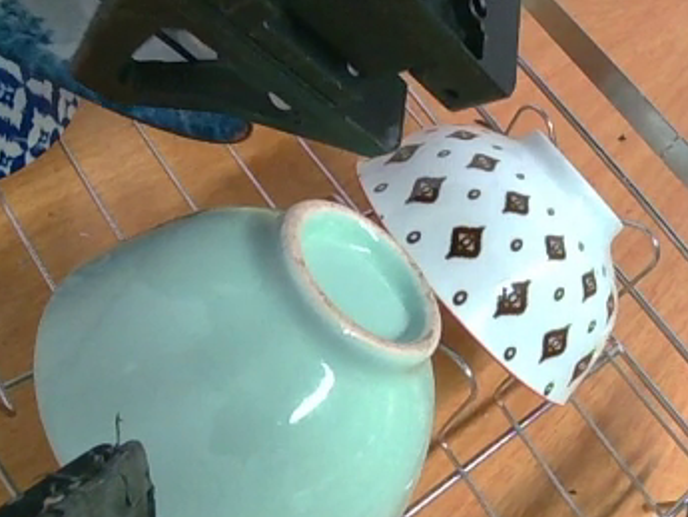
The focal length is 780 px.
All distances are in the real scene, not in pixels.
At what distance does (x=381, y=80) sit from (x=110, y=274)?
94 mm

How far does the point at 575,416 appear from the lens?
344 mm

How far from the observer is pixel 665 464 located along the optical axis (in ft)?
1.125

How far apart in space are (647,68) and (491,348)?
329 millimetres

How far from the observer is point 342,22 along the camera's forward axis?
0.431ft

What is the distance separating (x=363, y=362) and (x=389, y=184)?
83 millimetres

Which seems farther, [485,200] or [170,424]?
[485,200]

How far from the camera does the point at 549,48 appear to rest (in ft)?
1.549

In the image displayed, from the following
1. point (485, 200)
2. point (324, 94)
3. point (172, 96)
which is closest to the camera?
point (324, 94)

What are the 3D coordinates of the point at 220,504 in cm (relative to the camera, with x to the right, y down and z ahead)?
(-2.8, 5.6, 18.6)

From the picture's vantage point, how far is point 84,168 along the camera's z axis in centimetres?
34.5

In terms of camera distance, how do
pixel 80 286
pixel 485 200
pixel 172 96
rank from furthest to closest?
pixel 485 200 → pixel 80 286 → pixel 172 96

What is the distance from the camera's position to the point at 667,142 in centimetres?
29.2

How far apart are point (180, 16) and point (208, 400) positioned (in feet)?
0.297

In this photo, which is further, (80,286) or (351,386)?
(80,286)

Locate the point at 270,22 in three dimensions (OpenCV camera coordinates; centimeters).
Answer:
(-1.2, -3.8, 12.6)

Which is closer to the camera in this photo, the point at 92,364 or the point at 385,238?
the point at 92,364

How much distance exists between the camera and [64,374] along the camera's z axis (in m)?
0.196

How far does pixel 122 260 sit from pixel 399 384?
0.260 ft

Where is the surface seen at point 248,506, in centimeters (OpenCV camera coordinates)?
(-2.2, 5.7, 18.7)

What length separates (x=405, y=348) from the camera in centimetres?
19.7

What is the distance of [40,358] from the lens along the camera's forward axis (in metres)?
0.202

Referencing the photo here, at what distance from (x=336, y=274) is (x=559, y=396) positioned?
10.2 cm
